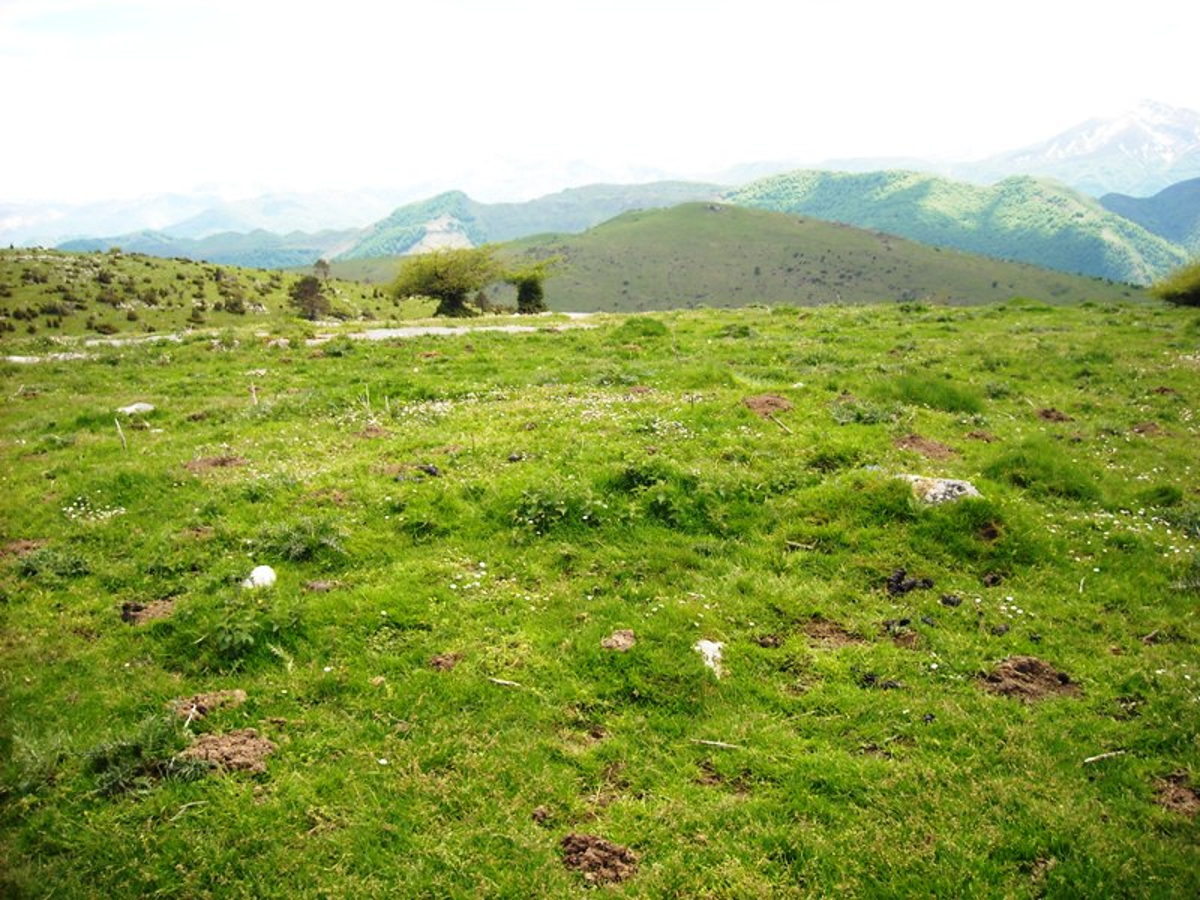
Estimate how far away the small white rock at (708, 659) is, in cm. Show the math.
Edges: (717, 641), (717, 678)
Actual span: about 14.5 cm
Span in pixels = 678 - 641 = 37 px
Focal length: about 1210 px
Depth = focal length * actual span / span in pixels = 1210 * 14.5 / 37 = 474.2 cm
